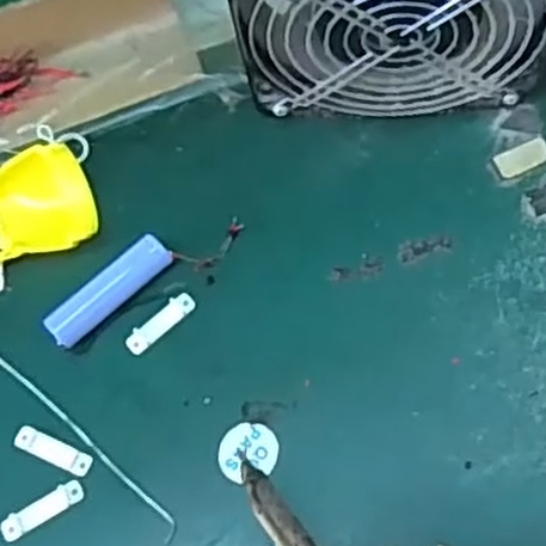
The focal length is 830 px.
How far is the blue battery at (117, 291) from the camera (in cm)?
40.6
